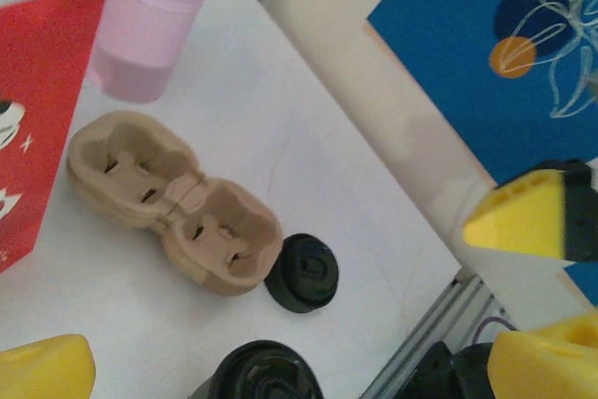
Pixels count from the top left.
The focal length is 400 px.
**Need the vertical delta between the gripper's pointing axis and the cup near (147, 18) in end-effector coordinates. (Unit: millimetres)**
Approximately 69 millimeters up.

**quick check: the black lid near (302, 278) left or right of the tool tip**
Right, that's it.

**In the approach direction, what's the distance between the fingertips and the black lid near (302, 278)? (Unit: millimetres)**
Approximately 287 millimeters.

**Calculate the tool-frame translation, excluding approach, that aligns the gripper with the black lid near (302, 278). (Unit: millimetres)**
Move 16 millimeters right and 188 millimeters down.

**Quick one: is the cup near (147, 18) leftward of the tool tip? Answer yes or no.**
yes

